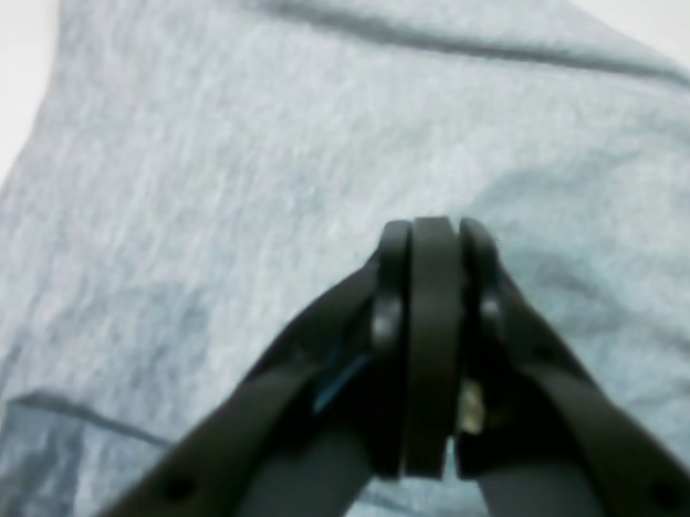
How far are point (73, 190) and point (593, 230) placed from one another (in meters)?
0.187

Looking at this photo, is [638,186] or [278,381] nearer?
[278,381]

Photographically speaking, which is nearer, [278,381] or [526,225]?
[278,381]

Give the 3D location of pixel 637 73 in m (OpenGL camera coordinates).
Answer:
(0.130, 0.082, -0.254)

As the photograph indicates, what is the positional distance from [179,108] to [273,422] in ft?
0.482

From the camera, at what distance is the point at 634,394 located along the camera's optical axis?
0.775ft

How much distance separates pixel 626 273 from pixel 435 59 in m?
0.118

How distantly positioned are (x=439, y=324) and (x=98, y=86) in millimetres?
148

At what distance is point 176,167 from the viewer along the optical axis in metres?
0.196

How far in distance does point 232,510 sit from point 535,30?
0.232 metres

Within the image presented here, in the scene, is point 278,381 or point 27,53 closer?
point 278,381

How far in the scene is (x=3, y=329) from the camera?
0.180 meters

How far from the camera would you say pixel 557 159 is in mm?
237

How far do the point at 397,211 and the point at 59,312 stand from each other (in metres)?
0.109

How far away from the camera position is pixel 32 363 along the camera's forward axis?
18.0 cm

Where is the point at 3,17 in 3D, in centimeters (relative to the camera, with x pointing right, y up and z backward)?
(-9.6, 6.9, -19.2)

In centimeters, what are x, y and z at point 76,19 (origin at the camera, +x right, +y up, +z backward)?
(-7.8, 7.1, -19.7)

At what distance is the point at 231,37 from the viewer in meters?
0.206

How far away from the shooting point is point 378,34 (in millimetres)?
220

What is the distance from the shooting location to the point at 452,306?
9.3 cm

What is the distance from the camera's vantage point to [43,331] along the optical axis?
182 mm
